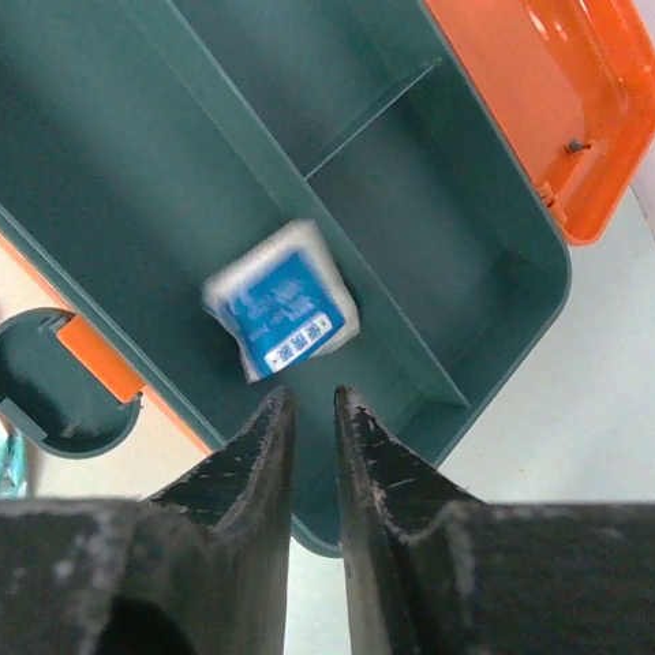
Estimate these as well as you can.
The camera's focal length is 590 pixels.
(1) Suppose two copies of the dark teal compartment tray at pixel [143, 128] slid sideways at the same speed in opposite directions. Which way, left or right, is the one that exits the photo first going?
1: right
2: left
Solution: 2: left
(2) Suppose a half-photo thumbnail must include the part of the dark teal compartment tray at pixel [143, 128]. Which half, right or left, should it show?
1: left
2: right
Solution: 1: left
